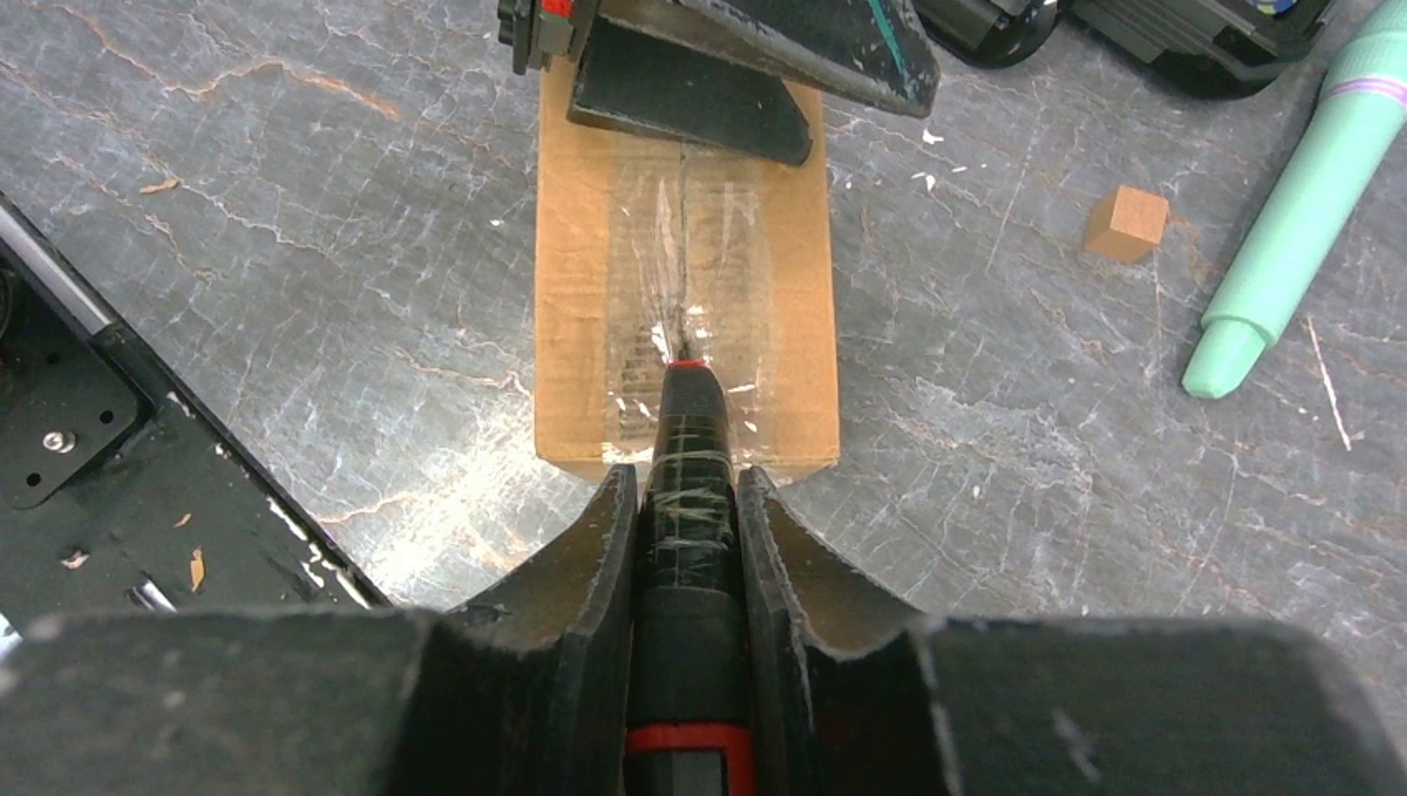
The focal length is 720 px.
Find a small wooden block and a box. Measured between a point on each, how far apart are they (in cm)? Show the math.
Small wooden block: pixel (1120, 236), depth ≈ 34.2 cm
Box: pixel (681, 224), depth ≈ 23.4 cm
Difference across the image ≈ 21.0 cm
Depth difference = 34.2 − 23.4 = 10.8 cm
Straight-line distance = √(difference across the image² + depth difference²) = √(21.0² + 10.8²) = 23.6 cm
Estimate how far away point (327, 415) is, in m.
0.341
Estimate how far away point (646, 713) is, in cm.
9.8
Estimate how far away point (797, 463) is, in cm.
22.3
